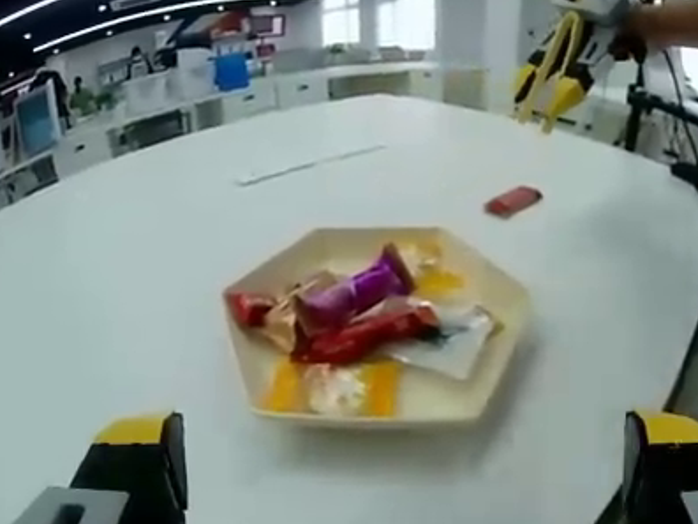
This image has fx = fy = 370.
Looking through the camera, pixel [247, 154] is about 72.0 cm away.
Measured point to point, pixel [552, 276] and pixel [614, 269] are 7.6 cm apart.
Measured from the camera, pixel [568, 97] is 29.3 cm away.
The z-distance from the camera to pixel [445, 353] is 21.8 cm.
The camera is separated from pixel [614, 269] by 30.2 cm.
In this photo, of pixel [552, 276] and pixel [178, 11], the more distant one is pixel [178, 11].
